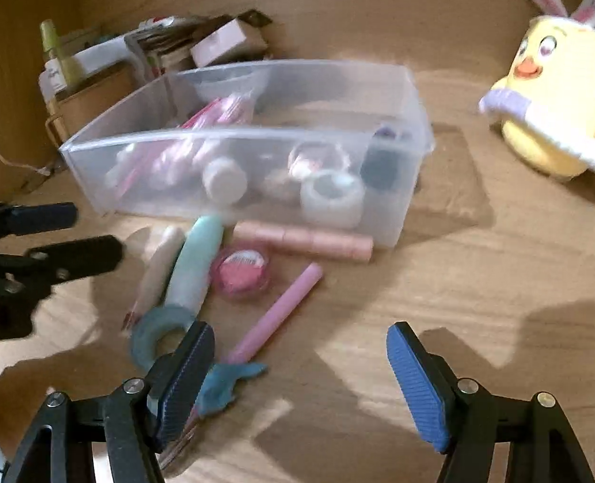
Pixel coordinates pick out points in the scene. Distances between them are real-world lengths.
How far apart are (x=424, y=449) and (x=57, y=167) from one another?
505mm

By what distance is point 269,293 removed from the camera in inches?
6.27

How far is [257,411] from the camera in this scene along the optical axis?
115mm

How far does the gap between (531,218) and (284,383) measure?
22.2 cm

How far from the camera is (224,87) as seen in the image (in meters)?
0.271

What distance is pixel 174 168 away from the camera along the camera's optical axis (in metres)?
0.167

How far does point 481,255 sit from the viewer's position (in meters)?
0.163

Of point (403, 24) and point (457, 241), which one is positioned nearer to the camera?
point (457, 241)

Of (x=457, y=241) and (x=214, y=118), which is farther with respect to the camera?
(x=214, y=118)

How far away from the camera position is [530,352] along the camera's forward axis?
0.115 meters

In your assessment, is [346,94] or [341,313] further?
[346,94]

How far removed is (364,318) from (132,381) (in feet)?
0.365

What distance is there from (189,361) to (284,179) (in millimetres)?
104

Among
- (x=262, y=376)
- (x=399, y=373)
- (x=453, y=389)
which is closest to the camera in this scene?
(x=453, y=389)

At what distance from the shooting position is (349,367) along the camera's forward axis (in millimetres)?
127

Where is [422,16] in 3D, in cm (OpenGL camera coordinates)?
(14.7, 27.0, -25.1)

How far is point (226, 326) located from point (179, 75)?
273 millimetres

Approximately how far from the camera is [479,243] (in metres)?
0.170

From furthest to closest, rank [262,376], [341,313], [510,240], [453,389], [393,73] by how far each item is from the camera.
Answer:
1. [393,73]
2. [510,240]
3. [341,313]
4. [262,376]
5. [453,389]

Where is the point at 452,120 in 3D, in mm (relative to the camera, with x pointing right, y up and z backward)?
(187, 149, -301)

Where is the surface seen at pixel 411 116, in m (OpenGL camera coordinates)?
(0.074, 0.082, -0.170)

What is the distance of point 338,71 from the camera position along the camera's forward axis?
0.766 ft

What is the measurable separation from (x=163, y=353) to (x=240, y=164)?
10.9 centimetres
